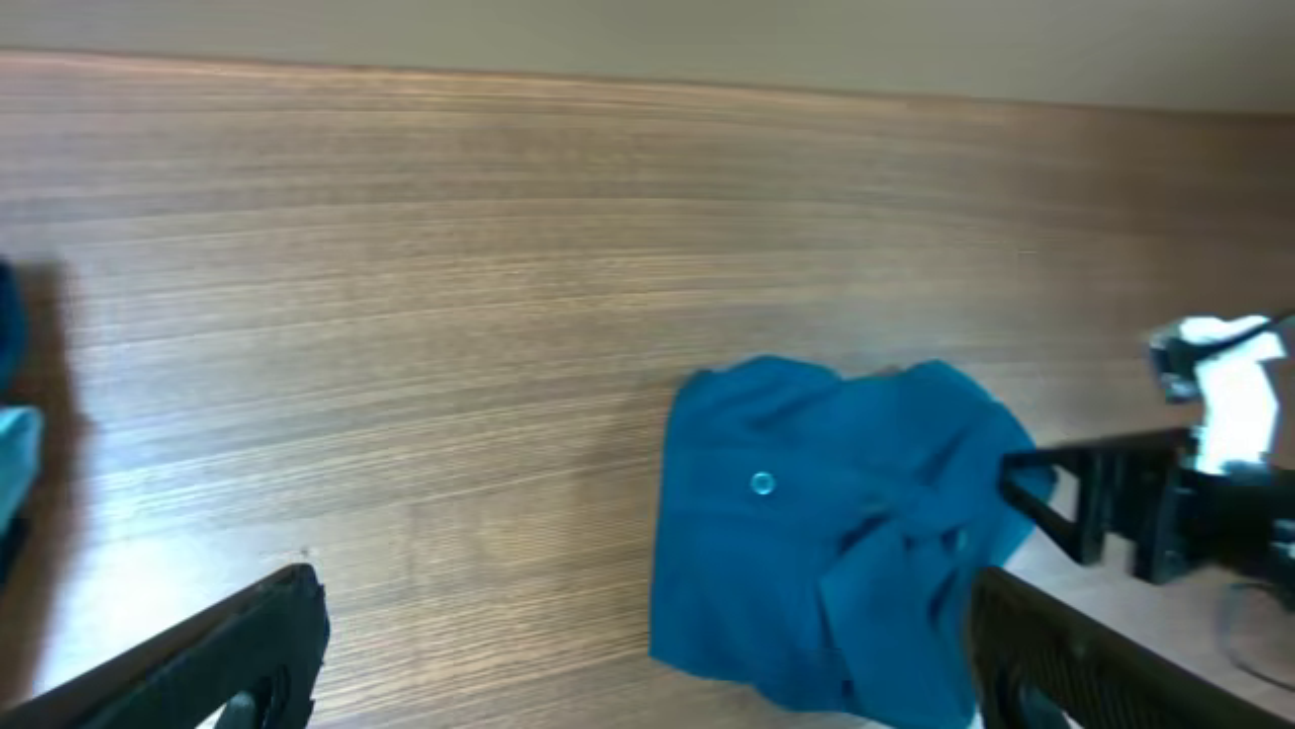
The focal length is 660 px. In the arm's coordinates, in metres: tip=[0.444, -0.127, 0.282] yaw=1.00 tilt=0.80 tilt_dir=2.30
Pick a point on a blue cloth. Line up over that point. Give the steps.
Blue cloth: at (834, 525)
Where the gripper would land: (505, 578)
Offset right in the image ≈ 0.172 m
Offset up in the image ≈ 0.030 m
Image right, in the arm's axes = (cos(yaw), sin(yaw)) = (cos(1.00), sin(1.00)) = (0.540, 0.841)
Image up, in the arm's axes = (-sin(yaw), cos(yaw)) = (-0.841, 0.540)
Move = offset right × image right + offset up × image up = 0.172 × (0.540, 0.841) + 0.030 × (-0.841, 0.540) = (0.068, 0.161) m
Target = tip + move = (0.444, -0.127) + (0.068, 0.161) = (0.512, 0.034) m
Distance to move = √(0.068² + 0.161²) = 0.175 m
Lined up before the move (within 0.02 m)? 0.175 ≥ 0.02, so no
